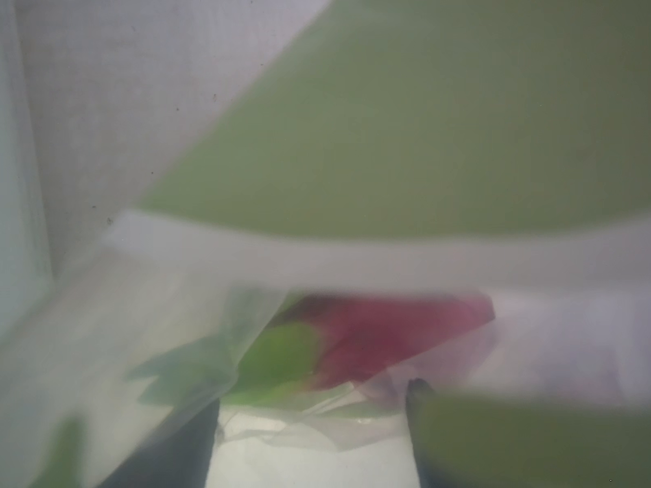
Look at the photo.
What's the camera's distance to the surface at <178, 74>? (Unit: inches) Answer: 7
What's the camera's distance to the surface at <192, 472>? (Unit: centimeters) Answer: 8
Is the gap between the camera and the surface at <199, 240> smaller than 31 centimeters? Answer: Yes.
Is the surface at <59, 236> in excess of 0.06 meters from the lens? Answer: Yes.
